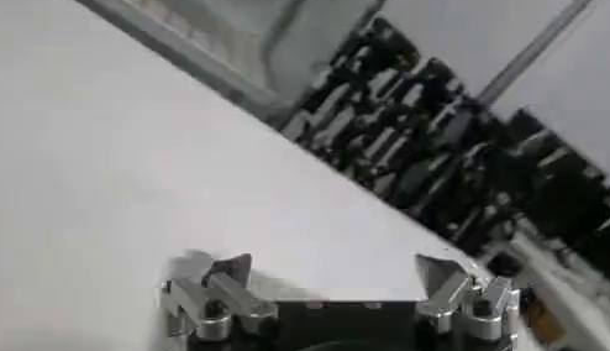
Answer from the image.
Give me the depth of the point at (322, 231). (in mm) No need to be exact. Tell me briefly.
Maybe 531mm.
Find which of the point at (236, 85) and the point at (547, 234) lies farther from the camera. Answer in a sentence.
I think the point at (547, 234).
Could you estimate how far the point at (110, 297) is from the camera? (in mm) No need to be exact. Answer in a sentence.
It's roughly 263mm from the lens.
